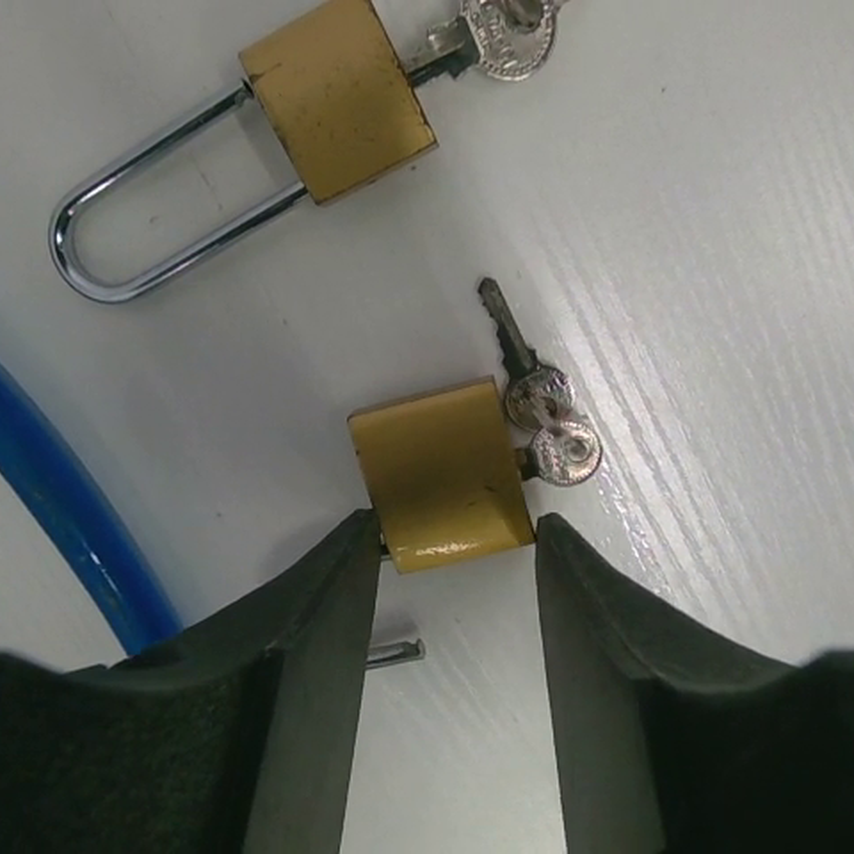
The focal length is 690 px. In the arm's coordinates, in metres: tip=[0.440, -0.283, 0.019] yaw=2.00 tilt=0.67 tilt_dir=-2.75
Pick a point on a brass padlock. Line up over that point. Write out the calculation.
Brass padlock: pixel (335, 89)
Where the gripper would land: (454, 523)
Error right in the image ≈ -0.022 m
Error up in the image ≈ 0.085 m
Image right, in the arm's axes = (cos(yaw), sin(yaw)) = (cos(2.00), sin(2.00)) = (-0.416, 0.909)
Image up, in the arm's axes = (-sin(yaw), cos(yaw)) = (-0.909, -0.416)
Move = error right · image right + error up · image up = -0.022 · (-0.416, 0.909) + 0.085 · (-0.909, -0.416) = (-0.068, -0.055) m
Target = tip + move = (0.440, -0.283) + (-0.068, -0.055) = (0.372, -0.338) m
Distance to move = √((-0.068)² + (-0.055)²) = 0.087 m
Lined up before moving (within 0.02 m)? 0.087 ≥ 0.02, so no
